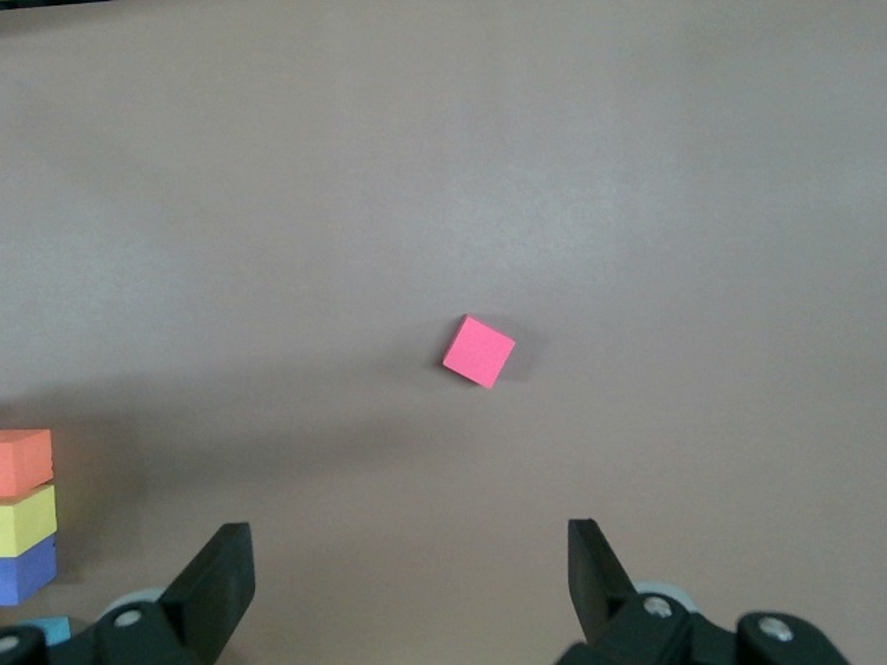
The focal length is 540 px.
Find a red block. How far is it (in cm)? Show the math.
Position in the image: (24, 466)
Opposite edges: (26, 430), (26, 492)
Size in the image = 492 - 430 = 62 px
Actual size ≈ 7.1 cm
Depth = focal length * actual size / size in the image = 540 * 7.1 / 62 = 61.8 cm
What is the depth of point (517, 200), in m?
0.628
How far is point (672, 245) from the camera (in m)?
0.634
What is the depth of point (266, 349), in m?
0.643
